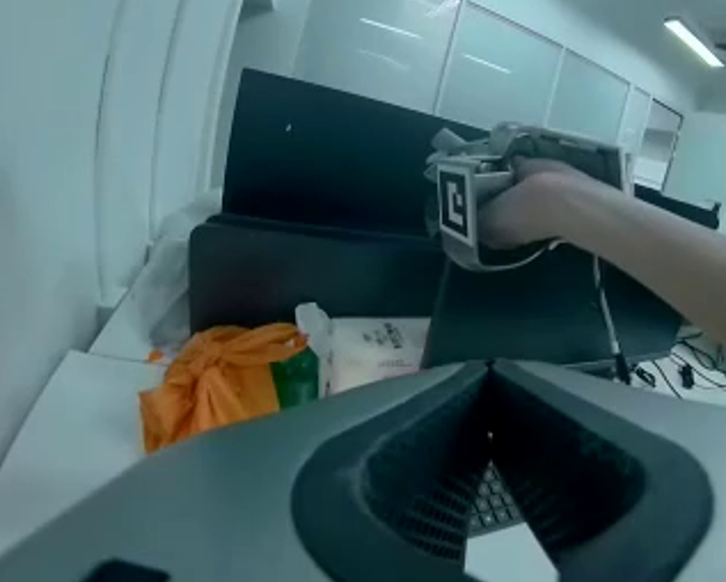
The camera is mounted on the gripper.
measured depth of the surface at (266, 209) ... 60cm
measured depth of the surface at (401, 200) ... 64cm
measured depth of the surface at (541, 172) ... 21cm
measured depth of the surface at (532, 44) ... 235cm
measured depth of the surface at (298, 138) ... 54cm
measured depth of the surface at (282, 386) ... 52cm
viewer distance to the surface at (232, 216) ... 53cm
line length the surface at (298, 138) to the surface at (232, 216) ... 16cm
